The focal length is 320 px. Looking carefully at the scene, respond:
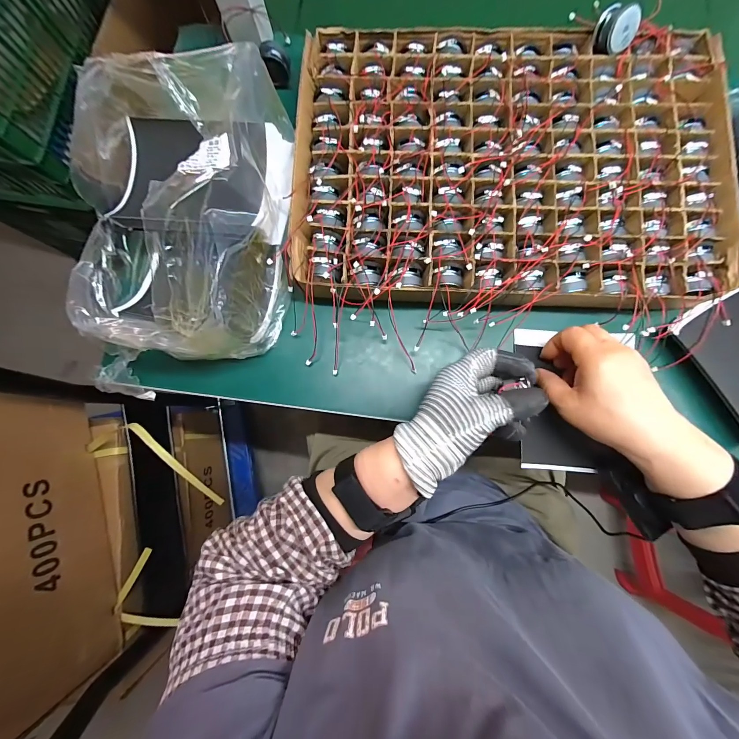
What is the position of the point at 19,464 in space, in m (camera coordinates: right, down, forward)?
(-0.481, 0.130, 0.442)

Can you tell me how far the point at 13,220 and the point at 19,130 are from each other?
17.98 inches

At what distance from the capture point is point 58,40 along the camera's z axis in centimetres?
61.6

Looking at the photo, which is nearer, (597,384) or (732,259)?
(597,384)

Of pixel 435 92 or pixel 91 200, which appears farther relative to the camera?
pixel 435 92

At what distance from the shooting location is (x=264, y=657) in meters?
0.20

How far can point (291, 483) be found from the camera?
279 millimetres

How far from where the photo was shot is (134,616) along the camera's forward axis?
0.54 metres

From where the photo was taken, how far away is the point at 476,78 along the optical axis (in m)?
0.33

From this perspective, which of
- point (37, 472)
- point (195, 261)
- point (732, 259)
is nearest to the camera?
point (195, 261)

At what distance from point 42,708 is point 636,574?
4.284 ft

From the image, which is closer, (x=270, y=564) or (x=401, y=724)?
(x=401, y=724)

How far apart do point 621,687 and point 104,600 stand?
0.66 m

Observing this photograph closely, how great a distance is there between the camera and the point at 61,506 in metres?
0.48

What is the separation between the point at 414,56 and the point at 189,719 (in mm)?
556

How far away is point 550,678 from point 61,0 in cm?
118.8

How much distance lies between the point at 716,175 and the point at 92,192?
60.5 cm

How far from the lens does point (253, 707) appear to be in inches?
6.70

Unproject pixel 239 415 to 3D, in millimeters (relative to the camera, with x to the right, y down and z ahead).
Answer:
(-387, 137, 957)

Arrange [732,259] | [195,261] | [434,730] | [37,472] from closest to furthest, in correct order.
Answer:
[434,730] → [195,261] → [732,259] → [37,472]

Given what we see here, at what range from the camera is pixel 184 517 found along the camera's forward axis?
68.3 cm

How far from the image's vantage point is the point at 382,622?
0.683 feet

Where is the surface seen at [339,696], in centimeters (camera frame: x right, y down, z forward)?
(-1.6, 17.5, 17.3)
